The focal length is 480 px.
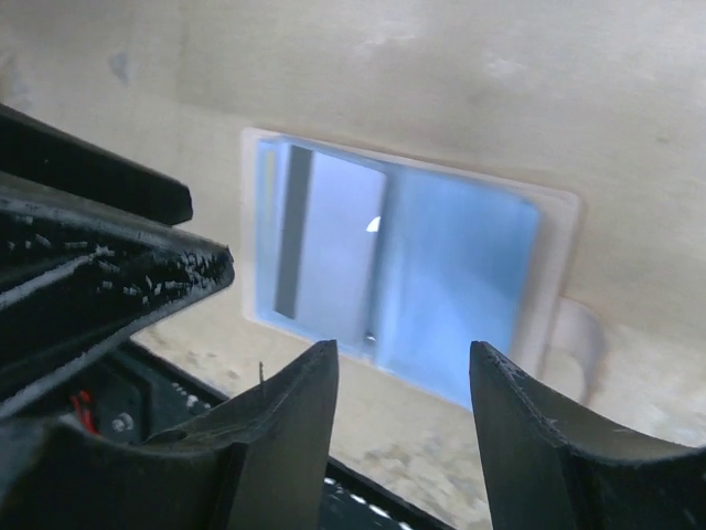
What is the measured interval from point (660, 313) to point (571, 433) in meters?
0.118

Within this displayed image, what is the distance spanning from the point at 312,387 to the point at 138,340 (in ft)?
0.922

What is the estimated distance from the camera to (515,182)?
17.8 centimetres

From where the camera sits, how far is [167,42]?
25.8cm

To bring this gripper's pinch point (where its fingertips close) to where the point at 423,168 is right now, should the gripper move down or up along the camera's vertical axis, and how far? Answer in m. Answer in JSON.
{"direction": "up", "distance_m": 0.068}

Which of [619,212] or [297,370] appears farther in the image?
[619,212]

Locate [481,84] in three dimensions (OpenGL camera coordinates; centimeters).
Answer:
(4.8, 6.8, -17.6)

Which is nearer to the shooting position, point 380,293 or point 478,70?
point 478,70

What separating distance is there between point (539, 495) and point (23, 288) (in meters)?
0.107

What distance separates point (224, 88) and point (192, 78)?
2.2 cm

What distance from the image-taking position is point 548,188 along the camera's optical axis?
17.2 centimetres

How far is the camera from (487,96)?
17.6cm

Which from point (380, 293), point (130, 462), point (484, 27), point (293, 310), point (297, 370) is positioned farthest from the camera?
point (293, 310)

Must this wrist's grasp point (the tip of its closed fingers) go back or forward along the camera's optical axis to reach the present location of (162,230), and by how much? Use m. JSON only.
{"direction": "back", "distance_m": 0.026}

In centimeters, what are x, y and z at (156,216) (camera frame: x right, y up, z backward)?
(-6.4, 1.6, -16.7)

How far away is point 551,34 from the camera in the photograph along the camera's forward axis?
159mm

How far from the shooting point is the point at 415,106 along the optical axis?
0.632ft

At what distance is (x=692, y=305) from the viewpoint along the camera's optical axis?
15.5 cm

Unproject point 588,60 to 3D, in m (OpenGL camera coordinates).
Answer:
(0.080, 0.070, -0.154)

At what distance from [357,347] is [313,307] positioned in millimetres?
30

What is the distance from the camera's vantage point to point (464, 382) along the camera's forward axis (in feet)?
0.686

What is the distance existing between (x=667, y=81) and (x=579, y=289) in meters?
0.077

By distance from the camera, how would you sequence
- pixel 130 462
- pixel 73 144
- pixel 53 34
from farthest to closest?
pixel 53 34 > pixel 73 144 > pixel 130 462

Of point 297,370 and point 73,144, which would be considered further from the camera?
point 73,144

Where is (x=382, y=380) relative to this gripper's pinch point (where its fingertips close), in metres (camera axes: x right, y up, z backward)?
(0.000, -0.030, -0.094)

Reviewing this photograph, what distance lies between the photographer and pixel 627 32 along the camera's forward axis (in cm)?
14.6

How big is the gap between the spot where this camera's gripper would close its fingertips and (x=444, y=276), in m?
0.064
